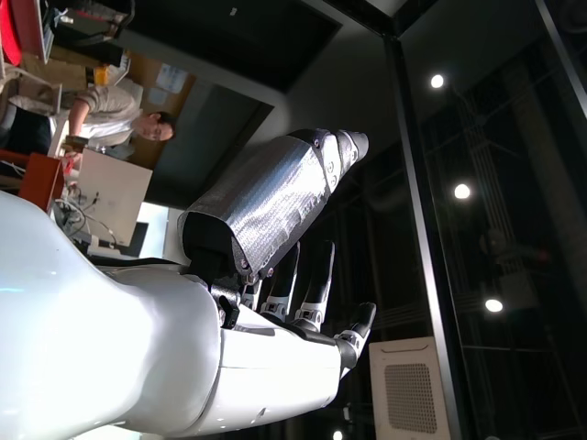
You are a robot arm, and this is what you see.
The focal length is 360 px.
**Question:** I need to know: is the point at x=326, y=38 over 8 meters from the camera?
**Answer:** no

**Question:** Which is farther away in this picture, the point at x=375, y=216 or the point at x=16, y=134?
**Answer:** the point at x=375, y=216

**Question:** Which is further into the scene, the point at x=532, y=24 or the point at x=250, y=88?
**Answer:** the point at x=250, y=88

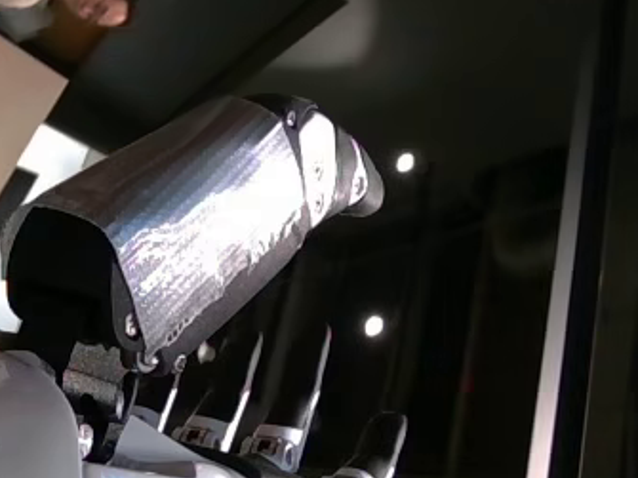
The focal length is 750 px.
**Question:** I need to know: is the point at x=412, y=250 over 6.6 meters from the camera?
**Answer:** no

**Question:** Which is farther away in this picture, the point at x=265, y=31 or the point at x=629, y=183?
**Answer:** the point at x=265, y=31

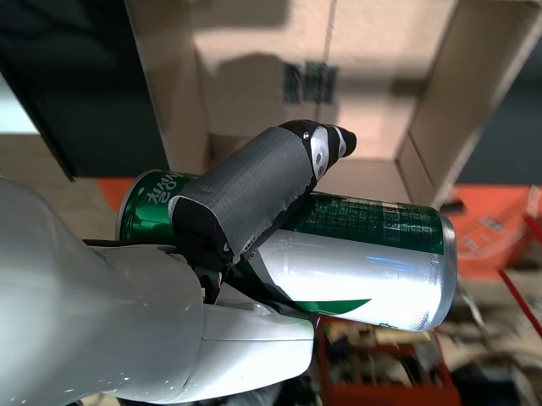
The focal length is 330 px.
**Question:** I need to know: is the point at x=500, y=348 over 5 meters from the camera?
**Answer:** no

**Question:** Which is farther away in this picture, the point at x=139, y=137 or the point at x=485, y=331?
**Answer:** the point at x=485, y=331

